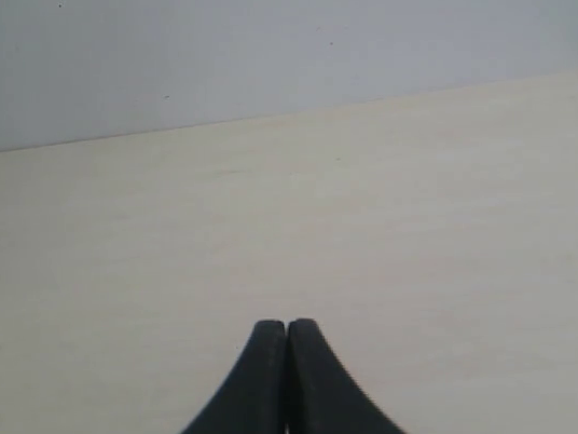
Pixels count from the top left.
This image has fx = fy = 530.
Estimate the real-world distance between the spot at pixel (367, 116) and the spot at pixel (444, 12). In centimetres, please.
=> around 14.6 centimetres
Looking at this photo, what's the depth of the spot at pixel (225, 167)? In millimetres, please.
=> around 575 millimetres
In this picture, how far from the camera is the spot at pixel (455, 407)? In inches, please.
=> around 11.9 inches
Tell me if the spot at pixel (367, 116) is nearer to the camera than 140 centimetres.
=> yes
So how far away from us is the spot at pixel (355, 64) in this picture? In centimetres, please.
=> around 65.2 centimetres
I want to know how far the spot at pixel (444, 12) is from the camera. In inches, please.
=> around 24.5 inches
